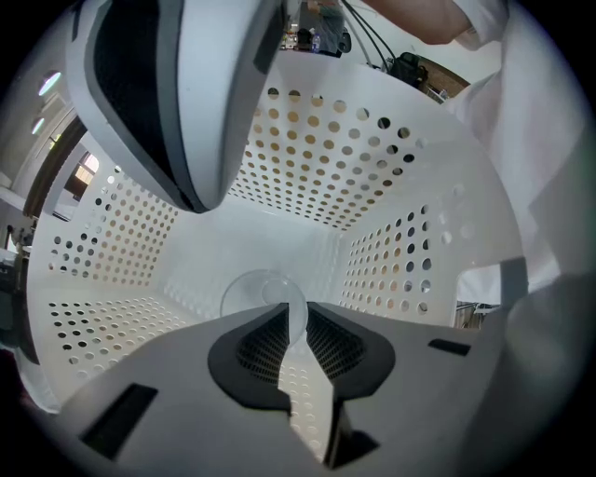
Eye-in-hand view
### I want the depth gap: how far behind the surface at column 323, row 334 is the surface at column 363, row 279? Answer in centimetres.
7.7 centimetres.

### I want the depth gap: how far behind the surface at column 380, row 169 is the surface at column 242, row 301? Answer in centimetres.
10.0 centimetres.

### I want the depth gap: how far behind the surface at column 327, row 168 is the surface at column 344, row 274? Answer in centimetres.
9.1 centimetres.

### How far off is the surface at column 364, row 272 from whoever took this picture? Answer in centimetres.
16.3 centimetres.

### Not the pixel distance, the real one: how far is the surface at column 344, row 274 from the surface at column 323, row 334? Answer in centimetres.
14.8 centimetres.

